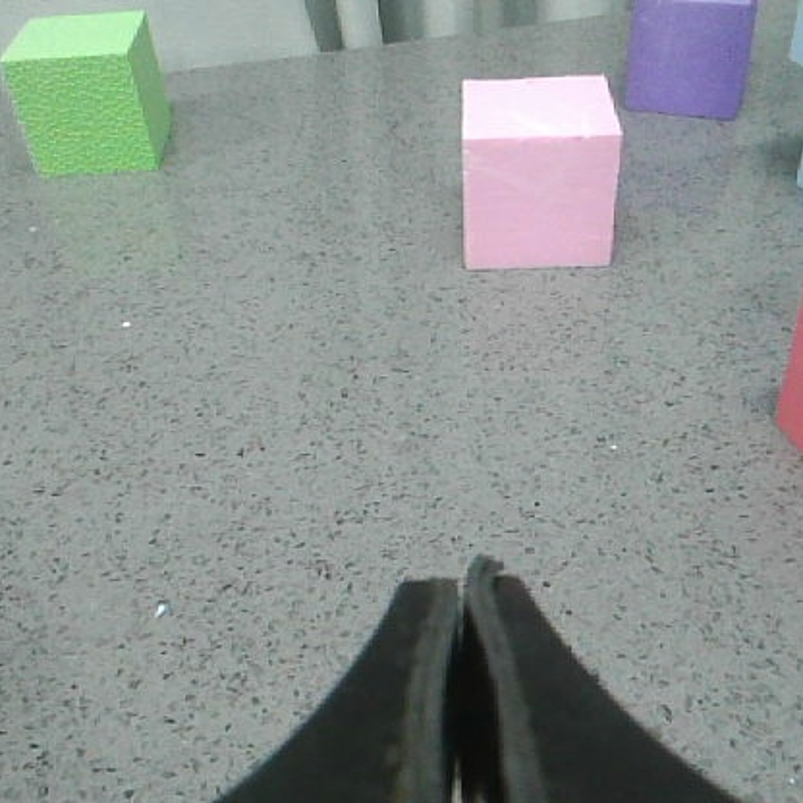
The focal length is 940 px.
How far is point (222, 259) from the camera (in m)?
0.42
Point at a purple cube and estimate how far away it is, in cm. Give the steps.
Position in the image: (692, 47)
Opposite edges: (628, 49), (749, 61)
Apparent size = √((749 − 628)² + (61 − 49)²) = 122 px
Actual size ≈ 6.3 cm
Depth = focal length × actual size / apparent size = 940 × 6.3 / 122 = 48.5 cm
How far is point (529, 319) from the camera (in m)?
0.38
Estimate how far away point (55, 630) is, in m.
0.27
